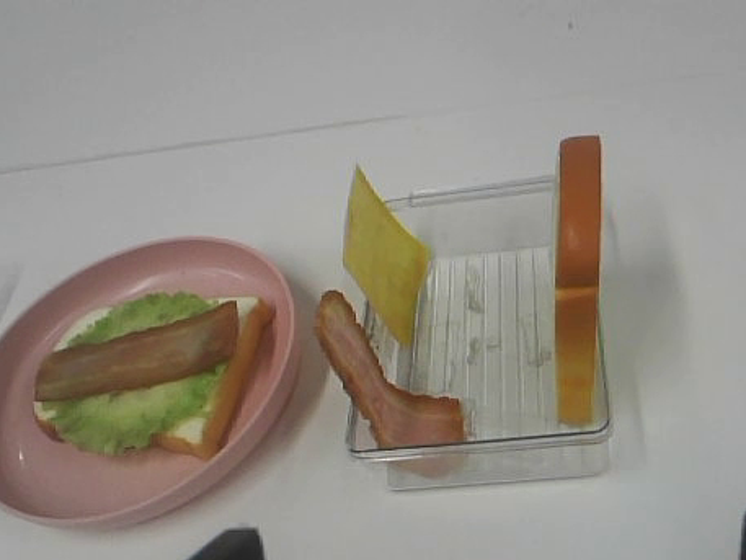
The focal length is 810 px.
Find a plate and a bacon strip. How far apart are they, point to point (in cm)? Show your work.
Plate: pixel (38, 477), depth ~ 48.0 cm
Bacon strip: pixel (186, 346), depth ~ 48.8 cm
Gap across the image ~ 11.3 cm
Depth gap = 48.8 - 48.0 = 0.8 cm
Total distance = sqrt(gap across the image**2 + depth gap**2) = sqrt(11.3**2 + 0.8**2) = 11.3 cm
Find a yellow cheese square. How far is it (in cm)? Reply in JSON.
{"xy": [386, 260], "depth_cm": 49.4}
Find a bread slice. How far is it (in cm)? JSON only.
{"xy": [198, 436], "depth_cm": 45.6}
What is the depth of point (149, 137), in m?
0.677
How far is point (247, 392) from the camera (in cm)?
49.3
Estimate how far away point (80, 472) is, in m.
0.478
